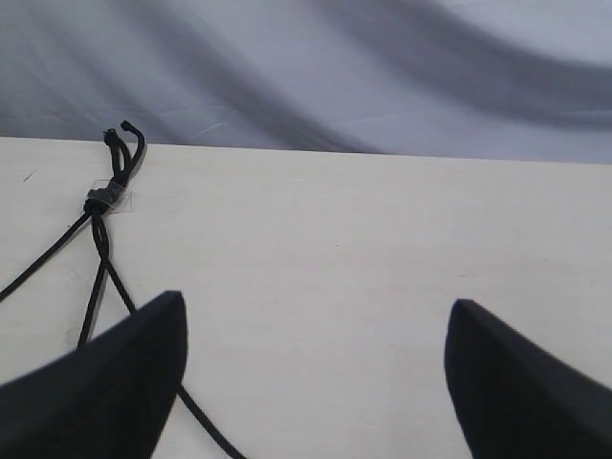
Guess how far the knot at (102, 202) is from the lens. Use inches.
20.9
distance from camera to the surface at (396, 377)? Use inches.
15.8
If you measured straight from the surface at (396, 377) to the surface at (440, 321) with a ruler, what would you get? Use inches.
2.8
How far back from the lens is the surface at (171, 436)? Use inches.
14.7
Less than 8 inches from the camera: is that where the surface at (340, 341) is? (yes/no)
no
